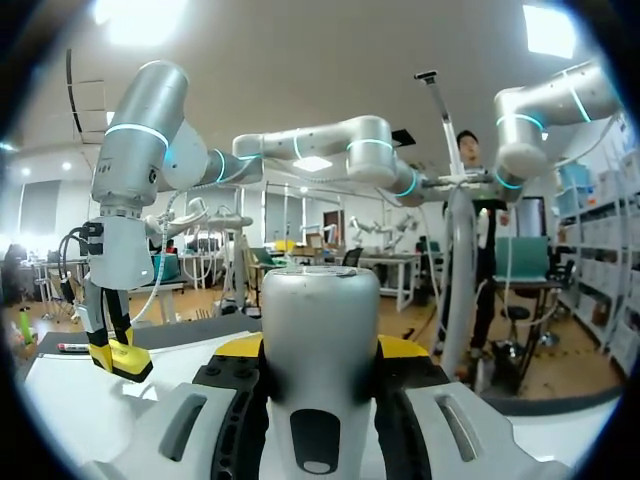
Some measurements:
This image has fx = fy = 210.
true distance pixel <239, 248> to the probe at <318, 341> (m)	2.2
pixel <410, 282>–pixel <225, 154> distance (m)	3.2
farther one between the probe at <318, 341> and pixel <422, 287>	pixel <422, 287>
depth to pixel <239, 248> (m)	2.0
